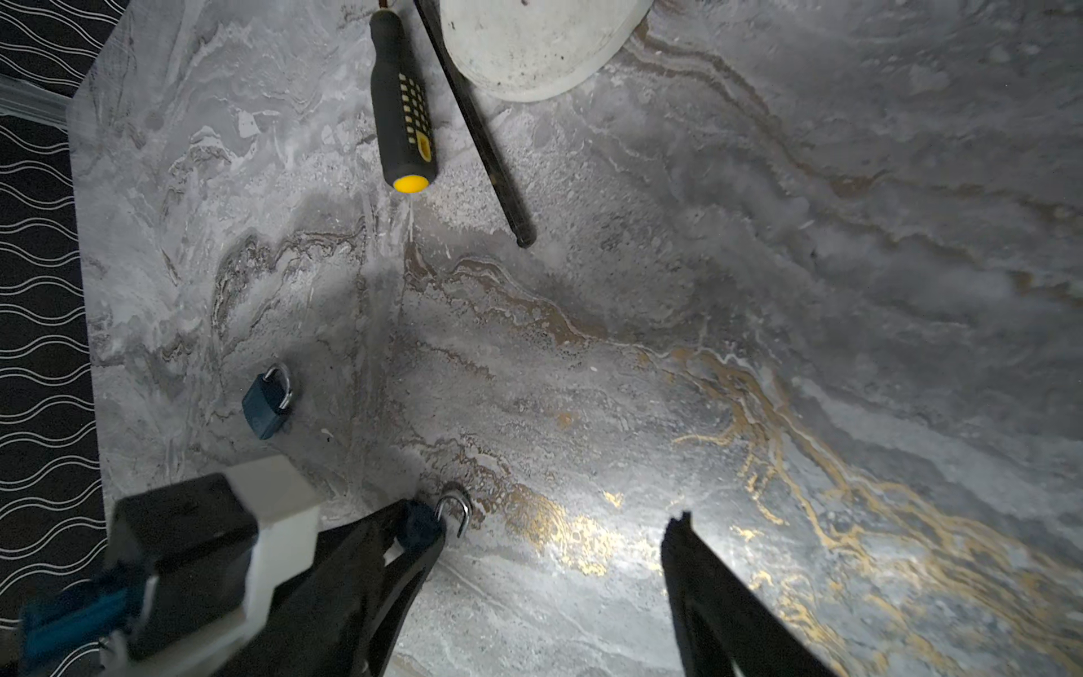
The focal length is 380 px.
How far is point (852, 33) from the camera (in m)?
0.127
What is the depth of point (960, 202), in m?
0.116
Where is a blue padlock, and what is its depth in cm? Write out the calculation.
Position in the image: (268, 398)
Edge pixels: (249, 388), (289, 411)
Apparent size = √((289 − 249)² + (411 − 388)²) = 46 px
Actual size ≈ 3.6 cm
Distance = focal length × actual size / apparent size = 380 × 3.6 / 46 = 29.7 cm
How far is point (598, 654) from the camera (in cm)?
17.8
